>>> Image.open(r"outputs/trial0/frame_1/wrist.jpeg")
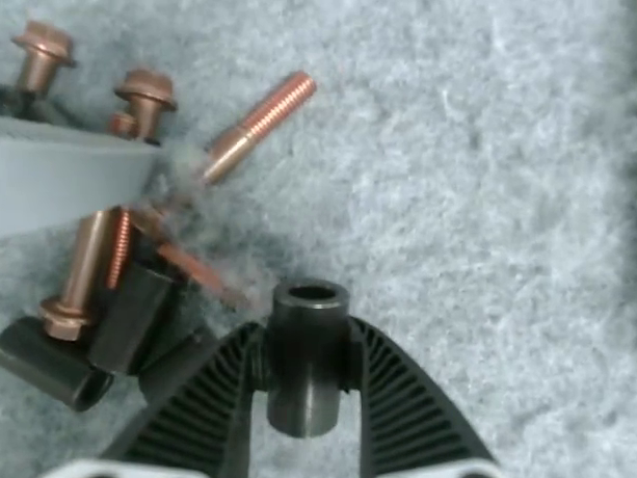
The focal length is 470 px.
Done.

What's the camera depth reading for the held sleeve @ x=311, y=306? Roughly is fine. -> 11 cm
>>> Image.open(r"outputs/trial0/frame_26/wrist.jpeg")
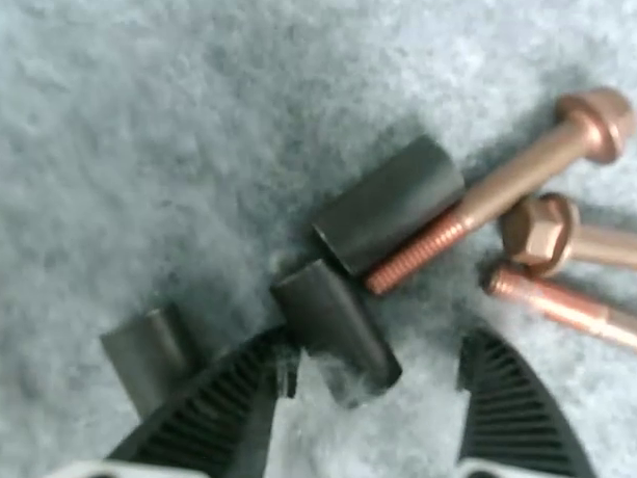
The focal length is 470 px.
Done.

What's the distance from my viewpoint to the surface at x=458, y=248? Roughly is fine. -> 13 cm
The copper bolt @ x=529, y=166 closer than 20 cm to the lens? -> Yes
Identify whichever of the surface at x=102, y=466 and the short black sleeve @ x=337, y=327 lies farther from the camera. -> The short black sleeve @ x=337, y=327
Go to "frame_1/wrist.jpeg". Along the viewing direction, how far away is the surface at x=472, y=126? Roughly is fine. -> 15 cm
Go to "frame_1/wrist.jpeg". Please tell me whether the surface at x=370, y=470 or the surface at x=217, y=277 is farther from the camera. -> The surface at x=217, y=277
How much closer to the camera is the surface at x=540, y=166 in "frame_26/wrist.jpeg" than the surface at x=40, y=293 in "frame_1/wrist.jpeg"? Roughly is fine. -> 5 cm
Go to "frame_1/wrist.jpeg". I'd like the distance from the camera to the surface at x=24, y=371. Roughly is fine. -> 15 cm
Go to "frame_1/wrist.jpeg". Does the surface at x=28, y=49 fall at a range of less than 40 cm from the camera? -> Yes
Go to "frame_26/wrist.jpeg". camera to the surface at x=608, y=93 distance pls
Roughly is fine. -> 12 cm
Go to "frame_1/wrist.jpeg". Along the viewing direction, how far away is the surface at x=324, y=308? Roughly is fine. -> 11 cm
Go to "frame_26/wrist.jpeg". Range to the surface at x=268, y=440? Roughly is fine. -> 11 cm
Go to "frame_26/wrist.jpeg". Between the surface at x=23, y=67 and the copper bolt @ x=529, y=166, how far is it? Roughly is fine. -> 13 cm
